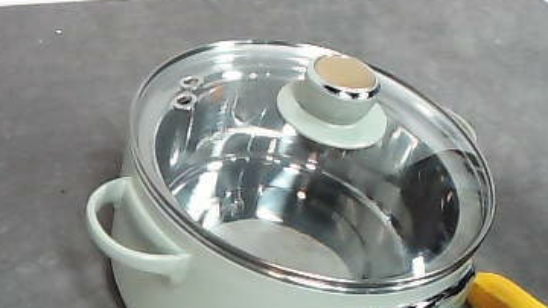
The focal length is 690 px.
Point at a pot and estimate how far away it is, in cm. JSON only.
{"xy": [305, 205], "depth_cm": 56.6}
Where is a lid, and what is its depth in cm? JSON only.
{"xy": [294, 157], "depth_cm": 53.2}
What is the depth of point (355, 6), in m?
0.908
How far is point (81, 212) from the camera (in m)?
0.550
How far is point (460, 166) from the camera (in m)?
0.491
